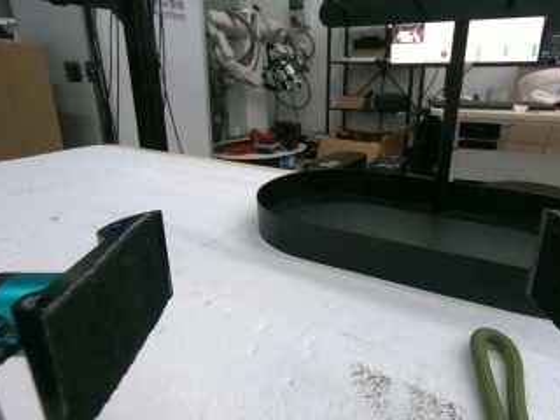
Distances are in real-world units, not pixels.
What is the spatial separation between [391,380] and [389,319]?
1.78 inches

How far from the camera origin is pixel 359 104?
2.824 metres

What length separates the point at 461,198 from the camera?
1.169 ft

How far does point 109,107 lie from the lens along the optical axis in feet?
5.015

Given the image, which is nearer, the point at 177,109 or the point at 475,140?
the point at 475,140

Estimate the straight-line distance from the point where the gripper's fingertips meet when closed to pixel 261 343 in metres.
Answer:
0.109

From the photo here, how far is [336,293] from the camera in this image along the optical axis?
0.239m

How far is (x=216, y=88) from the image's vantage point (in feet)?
8.900

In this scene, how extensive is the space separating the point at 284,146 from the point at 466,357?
2865 millimetres

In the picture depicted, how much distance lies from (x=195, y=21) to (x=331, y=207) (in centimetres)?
205.3

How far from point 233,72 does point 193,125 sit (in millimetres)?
569

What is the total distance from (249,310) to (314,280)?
0.051m

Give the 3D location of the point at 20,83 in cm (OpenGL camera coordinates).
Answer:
(-113.2, 55.6, -173.9)

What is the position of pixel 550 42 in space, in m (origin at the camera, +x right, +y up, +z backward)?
(1.120, 0.694, -1.486)

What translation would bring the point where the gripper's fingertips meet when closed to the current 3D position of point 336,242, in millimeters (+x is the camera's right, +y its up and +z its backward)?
(23, -16, -151)

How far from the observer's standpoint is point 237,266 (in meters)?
0.274

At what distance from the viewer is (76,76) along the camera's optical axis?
201.0 centimetres

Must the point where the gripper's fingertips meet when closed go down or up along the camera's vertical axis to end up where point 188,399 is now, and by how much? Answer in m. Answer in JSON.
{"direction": "down", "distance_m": 0.074}

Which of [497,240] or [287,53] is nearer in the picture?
[497,240]

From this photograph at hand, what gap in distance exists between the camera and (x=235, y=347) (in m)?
0.196

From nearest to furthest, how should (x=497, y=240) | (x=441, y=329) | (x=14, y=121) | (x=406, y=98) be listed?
(x=441, y=329), (x=497, y=240), (x=14, y=121), (x=406, y=98)

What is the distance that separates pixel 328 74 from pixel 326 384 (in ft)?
9.601

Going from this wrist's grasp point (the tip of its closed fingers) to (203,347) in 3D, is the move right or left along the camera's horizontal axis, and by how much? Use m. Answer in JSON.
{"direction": "left", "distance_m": 0.055}

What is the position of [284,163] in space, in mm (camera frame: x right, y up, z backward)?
(39, 350, -2880)

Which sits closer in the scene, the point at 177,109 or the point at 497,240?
the point at 497,240

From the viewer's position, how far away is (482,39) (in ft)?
5.026

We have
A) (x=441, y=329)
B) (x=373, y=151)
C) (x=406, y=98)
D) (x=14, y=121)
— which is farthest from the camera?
(x=406, y=98)
